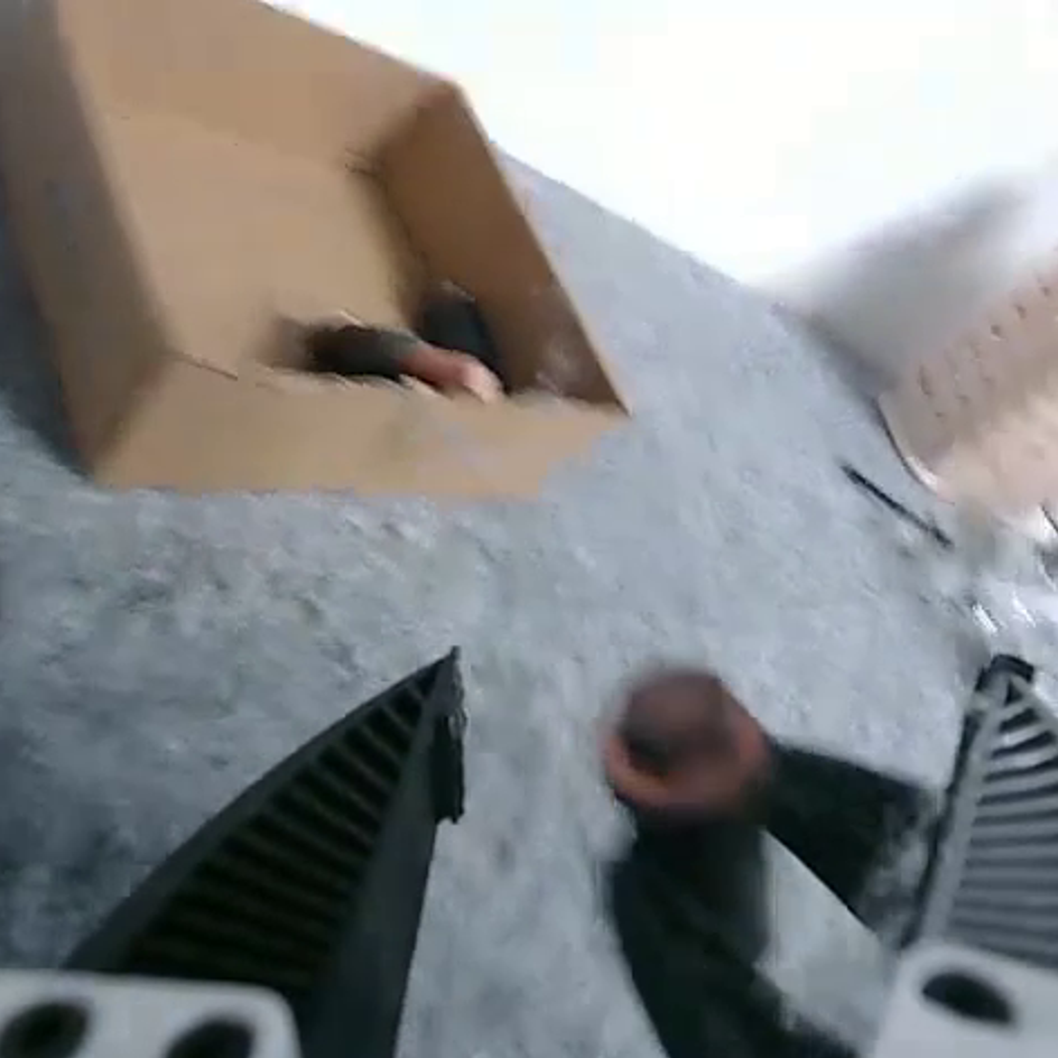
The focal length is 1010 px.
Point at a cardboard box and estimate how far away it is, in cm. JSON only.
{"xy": [234, 178], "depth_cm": 33.6}
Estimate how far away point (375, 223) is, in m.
0.373
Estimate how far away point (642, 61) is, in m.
0.467
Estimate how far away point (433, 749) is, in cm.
11.9
